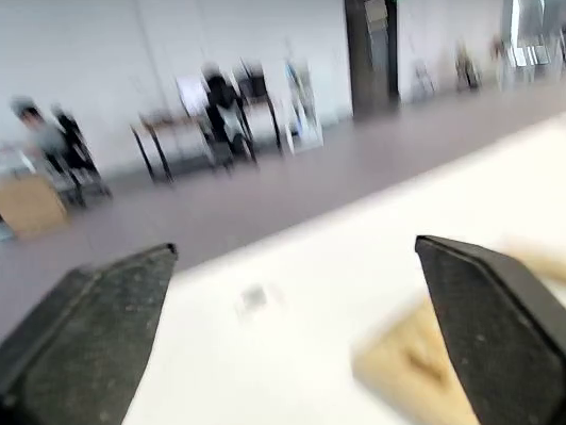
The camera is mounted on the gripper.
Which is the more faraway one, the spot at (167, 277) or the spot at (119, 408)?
the spot at (167, 277)

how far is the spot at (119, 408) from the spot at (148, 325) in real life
19 millimetres

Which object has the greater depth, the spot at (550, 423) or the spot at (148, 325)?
the spot at (148, 325)

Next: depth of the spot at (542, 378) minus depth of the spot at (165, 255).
-38 millimetres

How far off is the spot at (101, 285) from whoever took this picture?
62 millimetres

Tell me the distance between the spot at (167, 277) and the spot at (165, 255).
7 millimetres

